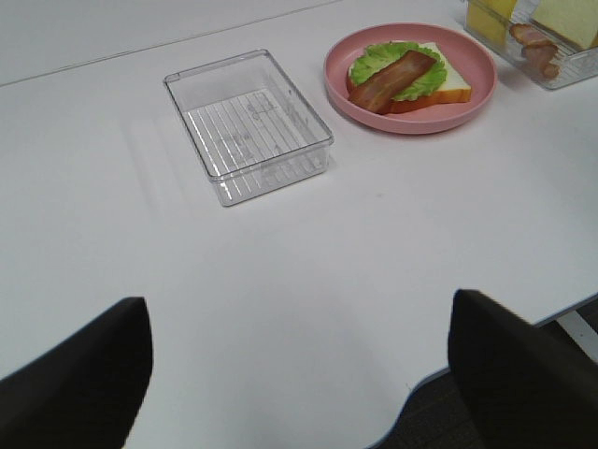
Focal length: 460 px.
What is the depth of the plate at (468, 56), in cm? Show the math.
True size: about 20.2 cm
Opposite edges: (325, 78), (496, 78)
Size in pixels = 496 - 325 = 171 px
Distance from the camera = focal length * true size / size in pixels = 460 * 20.2 / 171 = 54.3 cm
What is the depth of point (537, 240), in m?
0.427
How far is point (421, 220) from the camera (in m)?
0.448
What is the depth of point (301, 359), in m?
0.362
